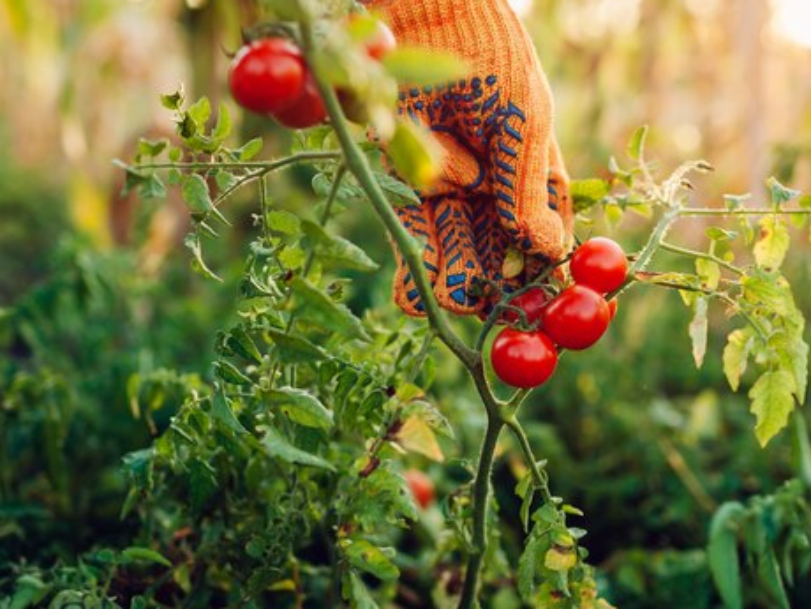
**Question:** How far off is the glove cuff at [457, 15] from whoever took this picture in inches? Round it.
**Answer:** Roughly 28 inches

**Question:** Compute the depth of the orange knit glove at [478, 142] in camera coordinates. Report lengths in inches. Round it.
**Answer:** Roughly 28 inches

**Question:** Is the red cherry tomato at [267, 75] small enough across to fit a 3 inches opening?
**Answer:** Yes

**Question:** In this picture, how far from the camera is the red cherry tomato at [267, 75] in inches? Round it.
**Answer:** Roughly 20 inches

